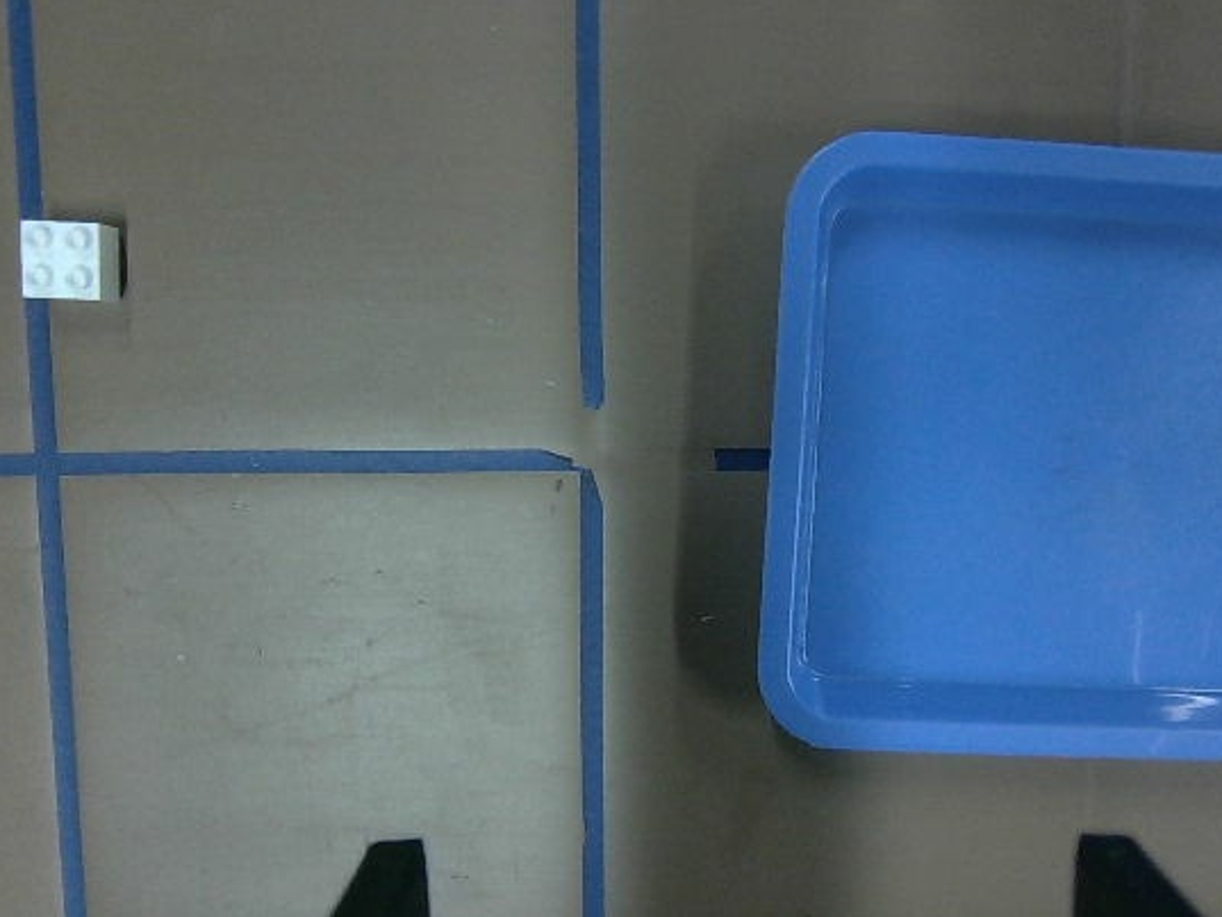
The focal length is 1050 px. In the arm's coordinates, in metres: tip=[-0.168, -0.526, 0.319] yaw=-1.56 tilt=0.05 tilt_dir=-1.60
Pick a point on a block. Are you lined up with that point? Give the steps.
Block: at (69, 258)
Going straight down, the gripper lands at: (670, 517)
Offset right in the picture ≈ -0.255 m
Offset up in the picture ≈ 0.119 m
Picture right, in the arm's axes = (cos(yaw), sin(yaw)) = (cos(-1.56), sin(-1.56)) = (0.011, -1.000)
Picture up, in the arm's axes = (-sin(yaw), cos(yaw)) = (1.000, 0.011)
Move = offset right * picture right + offset up * picture up = -0.255 * (0.011, -1.000) + 0.119 * (1.000, 0.011) = (0.116, 0.256) m
New position = tip + move = (-0.168, -0.526) + (0.116, 0.256) = (-0.052, -0.270) m
Distance to move = sqrt(0.116^2 + 0.256^2) = 0.281 m
Lined up (within 0.02 m)? 0.281 >= 0.02, so no
